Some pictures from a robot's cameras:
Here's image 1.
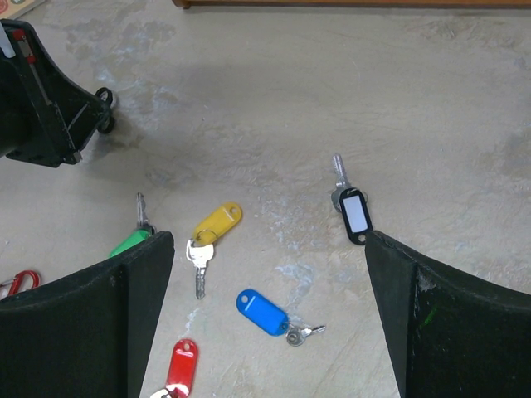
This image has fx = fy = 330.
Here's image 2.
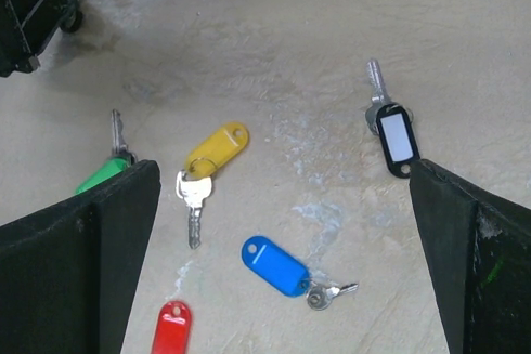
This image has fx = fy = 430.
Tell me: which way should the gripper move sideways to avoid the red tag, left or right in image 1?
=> right
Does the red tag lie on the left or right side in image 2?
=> left
